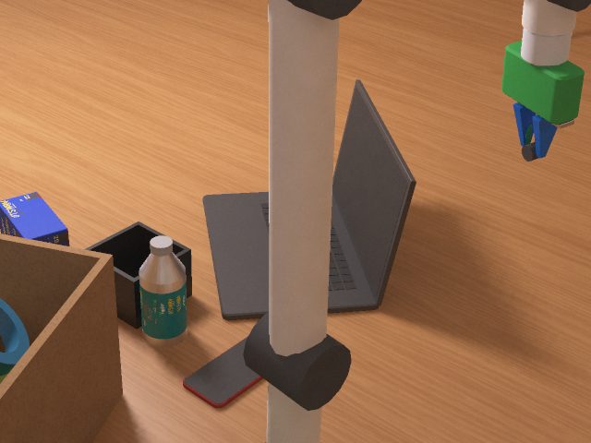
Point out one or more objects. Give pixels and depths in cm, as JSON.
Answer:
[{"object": "laptop", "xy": [355, 225], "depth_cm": 154.4}]

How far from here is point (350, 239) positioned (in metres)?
1.568

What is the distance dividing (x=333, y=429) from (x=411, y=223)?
52.3 centimetres

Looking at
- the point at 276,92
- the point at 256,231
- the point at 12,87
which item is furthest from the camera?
the point at 12,87

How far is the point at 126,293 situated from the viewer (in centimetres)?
134.8

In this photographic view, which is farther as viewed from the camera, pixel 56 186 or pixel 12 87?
pixel 12 87

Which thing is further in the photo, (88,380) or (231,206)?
(231,206)

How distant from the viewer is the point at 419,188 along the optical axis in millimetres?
1744

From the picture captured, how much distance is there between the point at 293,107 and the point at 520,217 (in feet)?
3.080

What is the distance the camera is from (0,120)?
1911mm

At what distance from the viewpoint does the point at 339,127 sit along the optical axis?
1943 millimetres

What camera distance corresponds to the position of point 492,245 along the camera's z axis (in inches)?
62.72

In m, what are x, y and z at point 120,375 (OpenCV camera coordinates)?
(-0.226, 0.198, 1.231)

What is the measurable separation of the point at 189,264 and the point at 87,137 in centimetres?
56.9

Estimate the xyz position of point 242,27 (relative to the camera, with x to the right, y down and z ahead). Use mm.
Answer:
(-134, -490, 2404)

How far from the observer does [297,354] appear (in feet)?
3.211

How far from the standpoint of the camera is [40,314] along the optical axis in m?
1.202

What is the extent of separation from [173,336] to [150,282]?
95 millimetres
